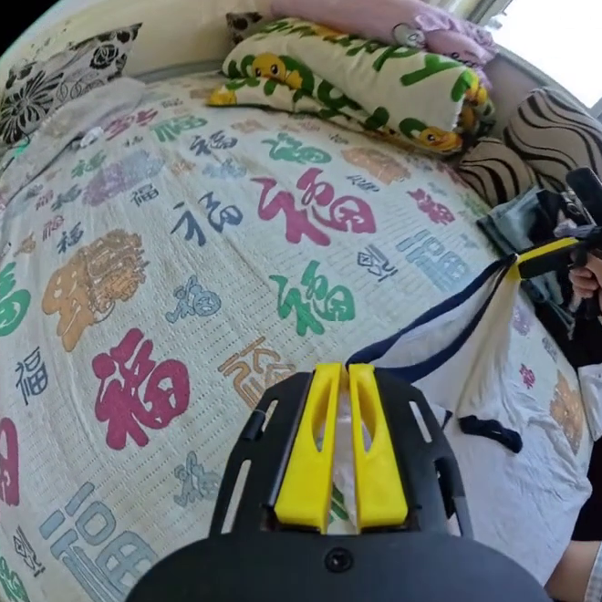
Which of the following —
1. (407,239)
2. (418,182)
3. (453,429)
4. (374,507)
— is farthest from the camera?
(418,182)

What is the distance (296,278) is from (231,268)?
0.09m

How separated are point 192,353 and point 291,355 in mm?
114

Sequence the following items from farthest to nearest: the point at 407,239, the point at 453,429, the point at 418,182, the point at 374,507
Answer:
1. the point at 418,182
2. the point at 407,239
3. the point at 453,429
4. the point at 374,507

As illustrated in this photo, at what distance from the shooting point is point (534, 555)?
0.15 metres

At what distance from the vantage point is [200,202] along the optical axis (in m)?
0.41

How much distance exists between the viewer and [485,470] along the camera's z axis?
23.4 centimetres

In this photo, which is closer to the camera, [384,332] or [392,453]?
[392,453]

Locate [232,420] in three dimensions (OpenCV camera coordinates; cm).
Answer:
(-7.5, 11.9, 24.4)

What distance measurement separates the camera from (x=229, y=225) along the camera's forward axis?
38.5cm

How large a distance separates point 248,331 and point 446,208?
1.893 feet

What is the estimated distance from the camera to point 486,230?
1.851ft

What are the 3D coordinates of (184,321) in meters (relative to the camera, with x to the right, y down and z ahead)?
(-0.139, 0.019, 0.295)

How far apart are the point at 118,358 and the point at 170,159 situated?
0.43 metres

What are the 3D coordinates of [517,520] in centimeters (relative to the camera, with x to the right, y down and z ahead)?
(31.9, 31.4, 19.1)

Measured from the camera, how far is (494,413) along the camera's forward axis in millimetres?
278

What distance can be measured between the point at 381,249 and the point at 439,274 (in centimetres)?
11.5

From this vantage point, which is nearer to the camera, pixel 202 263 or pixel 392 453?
pixel 392 453

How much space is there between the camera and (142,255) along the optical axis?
0.34 metres

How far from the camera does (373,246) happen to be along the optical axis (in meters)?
0.42

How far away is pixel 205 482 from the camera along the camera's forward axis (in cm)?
20.5

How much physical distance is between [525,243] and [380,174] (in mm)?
402

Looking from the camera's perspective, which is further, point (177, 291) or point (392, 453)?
point (177, 291)
